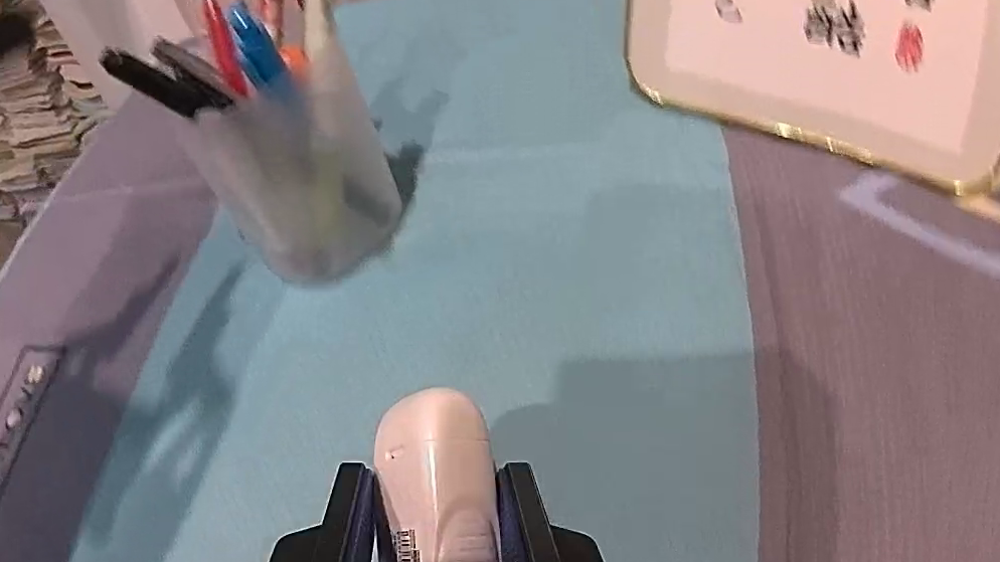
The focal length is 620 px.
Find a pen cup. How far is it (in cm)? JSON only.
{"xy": [301, 172], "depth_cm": 21.7}
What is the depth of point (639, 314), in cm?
21.7
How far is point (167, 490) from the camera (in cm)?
22.1
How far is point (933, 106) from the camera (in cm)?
19.4
